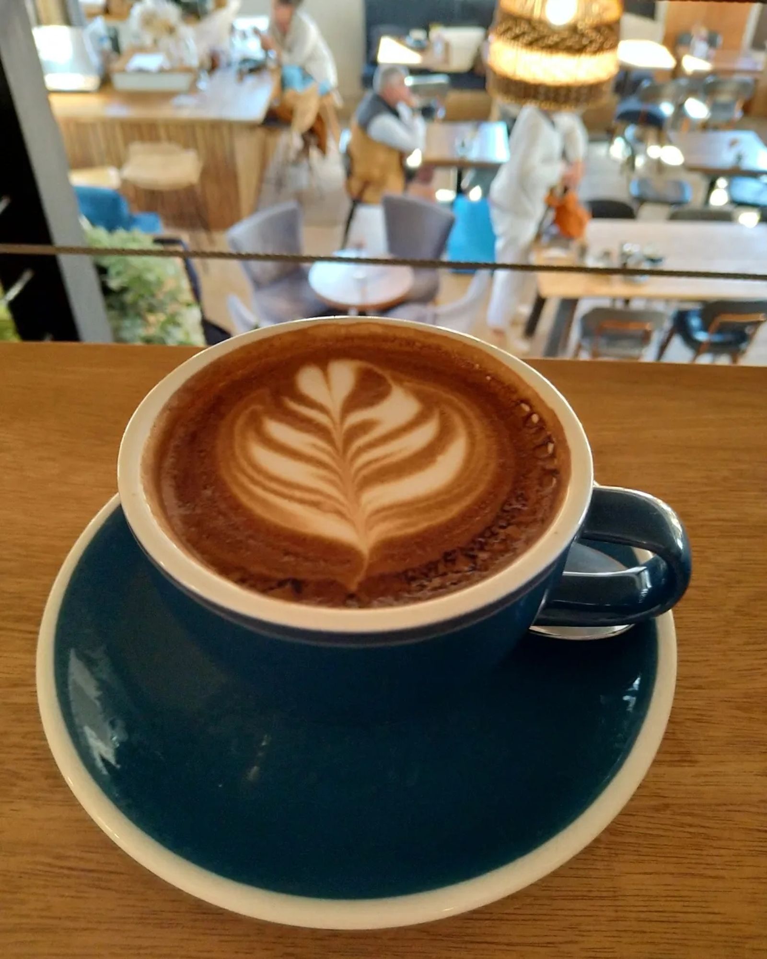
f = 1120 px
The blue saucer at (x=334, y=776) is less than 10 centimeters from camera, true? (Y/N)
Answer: N
